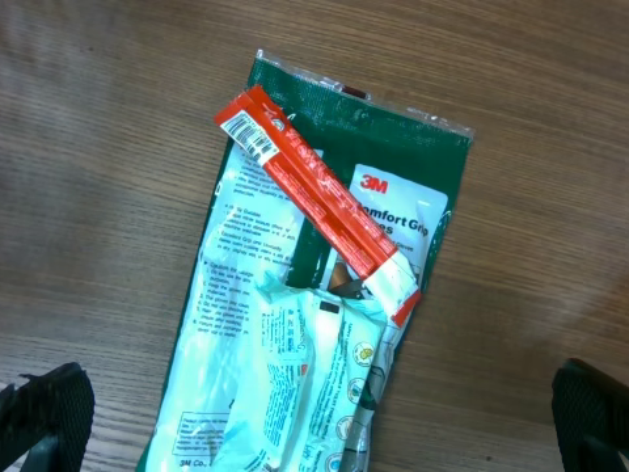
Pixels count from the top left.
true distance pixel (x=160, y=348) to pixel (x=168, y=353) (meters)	0.005
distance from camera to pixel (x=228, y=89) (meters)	0.254
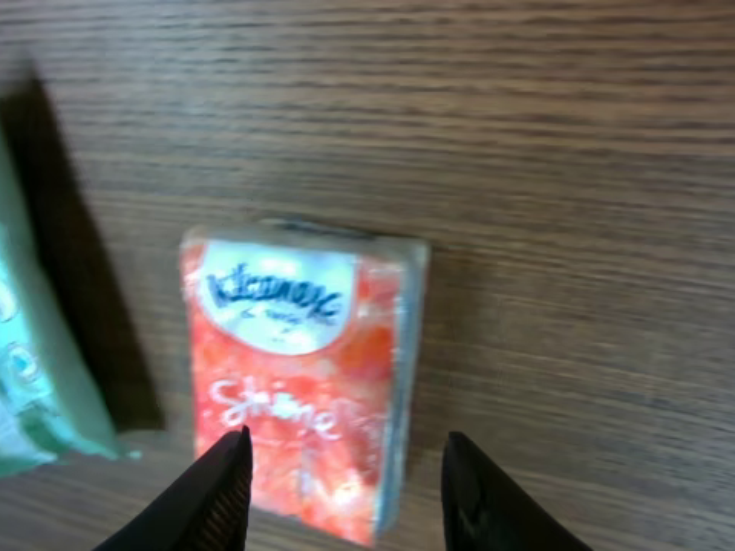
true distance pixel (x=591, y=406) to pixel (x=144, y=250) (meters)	0.130
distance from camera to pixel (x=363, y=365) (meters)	0.108
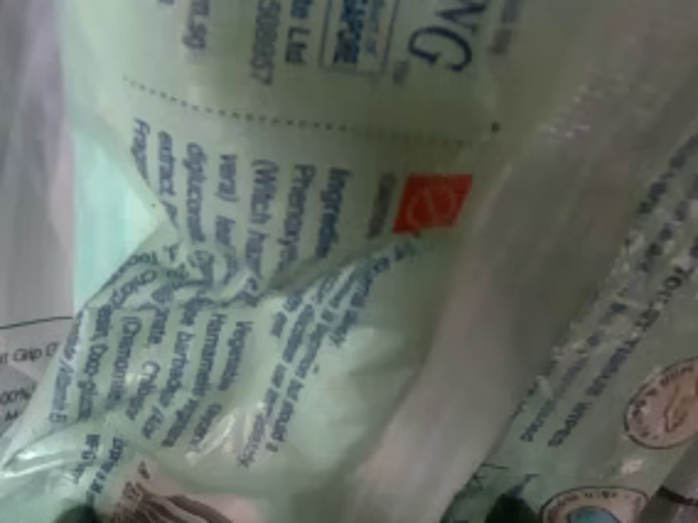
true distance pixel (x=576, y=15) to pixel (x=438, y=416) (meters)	0.038
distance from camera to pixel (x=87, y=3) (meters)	0.060
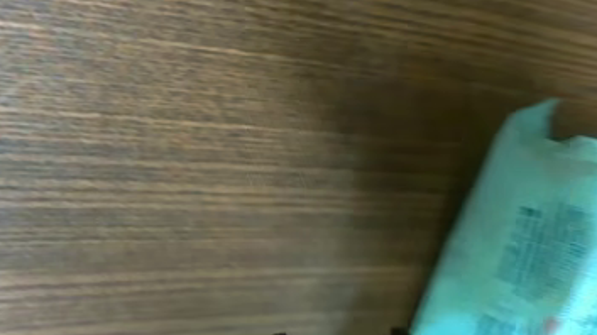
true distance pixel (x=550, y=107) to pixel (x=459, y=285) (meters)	0.052
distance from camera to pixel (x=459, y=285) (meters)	0.137
